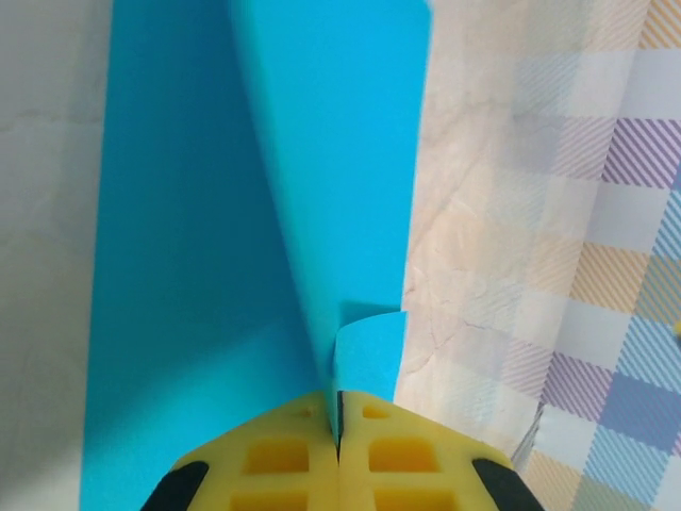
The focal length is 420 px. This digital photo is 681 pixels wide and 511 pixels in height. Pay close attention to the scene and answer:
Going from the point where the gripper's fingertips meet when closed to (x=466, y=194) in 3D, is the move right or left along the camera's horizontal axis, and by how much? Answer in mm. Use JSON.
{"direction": "right", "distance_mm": 62}

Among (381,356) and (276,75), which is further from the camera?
(381,356)

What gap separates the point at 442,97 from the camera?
158mm

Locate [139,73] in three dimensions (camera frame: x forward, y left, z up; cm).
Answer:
(7.2, 3.4, 3.2)

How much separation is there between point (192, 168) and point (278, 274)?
0.04m

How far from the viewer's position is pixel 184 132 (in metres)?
0.08

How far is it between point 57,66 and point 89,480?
7.8 cm

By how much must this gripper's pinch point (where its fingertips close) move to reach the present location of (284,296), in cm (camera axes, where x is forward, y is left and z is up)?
(2.2, 1.4, 2.4)

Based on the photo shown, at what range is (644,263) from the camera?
1.806 ft

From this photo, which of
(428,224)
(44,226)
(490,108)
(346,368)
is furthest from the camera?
(490,108)

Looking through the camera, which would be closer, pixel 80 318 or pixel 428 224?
pixel 80 318

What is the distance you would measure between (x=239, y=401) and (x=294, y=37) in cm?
9.3

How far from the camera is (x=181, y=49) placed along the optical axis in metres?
0.08

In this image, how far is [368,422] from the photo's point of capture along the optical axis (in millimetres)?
74

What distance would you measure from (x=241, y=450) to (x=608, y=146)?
0.60 m

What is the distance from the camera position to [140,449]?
91mm

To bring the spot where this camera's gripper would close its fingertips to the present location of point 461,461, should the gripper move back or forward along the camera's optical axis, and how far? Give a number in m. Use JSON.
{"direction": "back", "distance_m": 0.031}

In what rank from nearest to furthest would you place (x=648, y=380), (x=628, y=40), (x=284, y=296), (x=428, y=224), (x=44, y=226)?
1. (x=44, y=226)
2. (x=284, y=296)
3. (x=428, y=224)
4. (x=628, y=40)
5. (x=648, y=380)

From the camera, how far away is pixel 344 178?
4.86 inches

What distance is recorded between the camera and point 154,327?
0.09 m

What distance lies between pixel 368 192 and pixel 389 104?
0.03 m

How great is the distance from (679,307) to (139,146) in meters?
0.67

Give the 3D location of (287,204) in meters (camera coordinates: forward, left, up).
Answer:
(0.108, 0.012, 0.013)

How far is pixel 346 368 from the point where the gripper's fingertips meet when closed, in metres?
0.06

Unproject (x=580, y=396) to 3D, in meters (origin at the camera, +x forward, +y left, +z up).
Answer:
(0.615, -0.366, -0.208)

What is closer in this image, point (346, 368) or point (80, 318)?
point (80, 318)

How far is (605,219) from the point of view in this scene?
571mm
